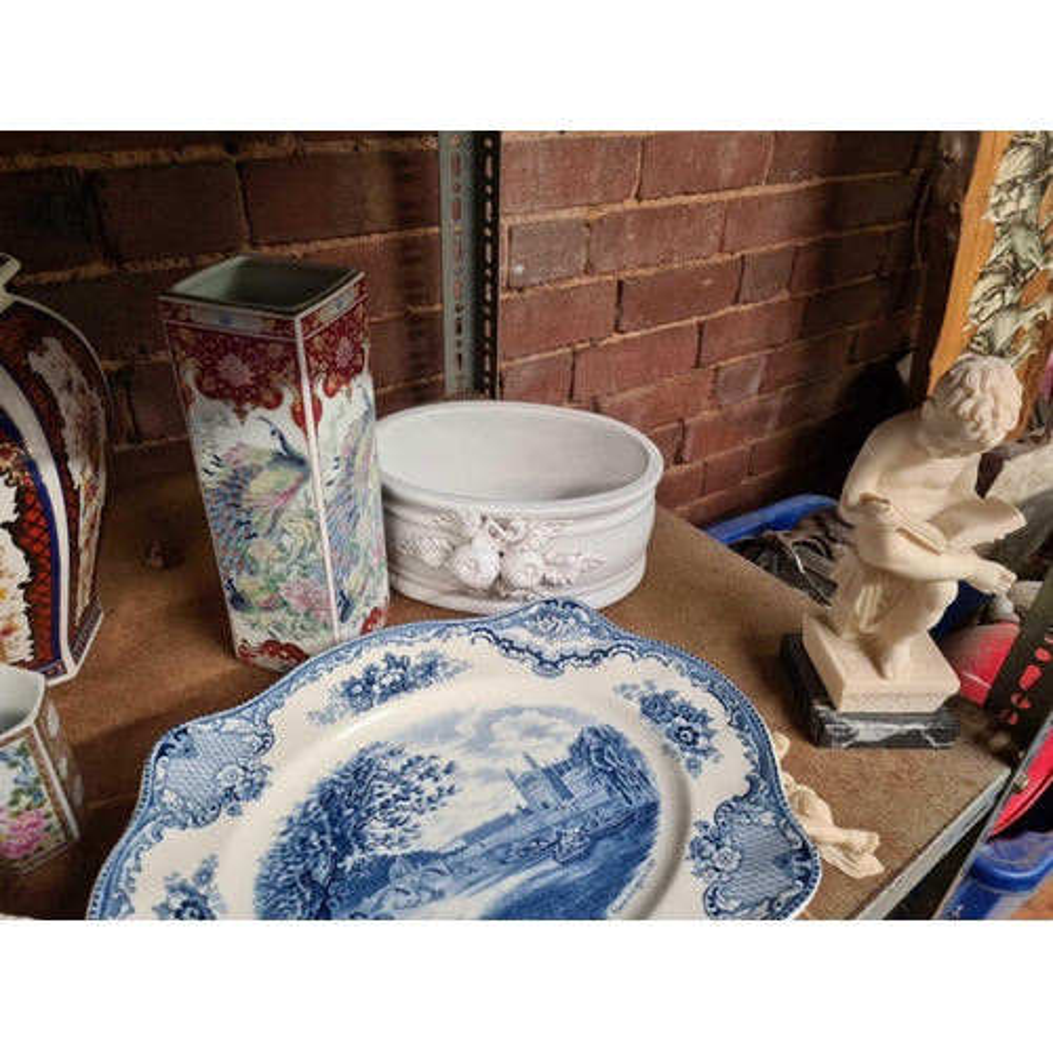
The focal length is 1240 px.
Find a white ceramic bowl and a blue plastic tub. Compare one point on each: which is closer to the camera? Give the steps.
White ceramic bowl: at (514, 504), depth ≈ 78.5 cm
Blue plastic tub: at (767, 519), depth ≈ 134.3 cm
Compare the depths: 78.5 < 134.3
Closer: white ceramic bowl
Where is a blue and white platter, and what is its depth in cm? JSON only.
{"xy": [468, 788], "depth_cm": 71.0}
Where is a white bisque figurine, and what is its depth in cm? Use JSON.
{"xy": [915, 540], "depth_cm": 68.2}
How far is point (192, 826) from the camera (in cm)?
66.1
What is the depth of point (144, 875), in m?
0.63
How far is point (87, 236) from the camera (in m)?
0.85
